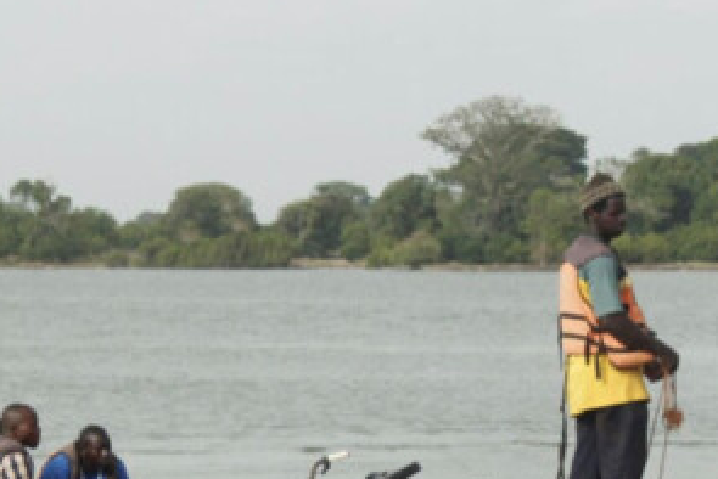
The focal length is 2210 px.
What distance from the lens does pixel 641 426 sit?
11077mm

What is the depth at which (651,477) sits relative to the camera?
23.6 metres

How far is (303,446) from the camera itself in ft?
93.4

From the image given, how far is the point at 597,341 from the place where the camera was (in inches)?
435

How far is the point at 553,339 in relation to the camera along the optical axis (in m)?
57.5

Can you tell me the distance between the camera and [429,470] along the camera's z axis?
26.0m

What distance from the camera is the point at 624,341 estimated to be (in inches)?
429
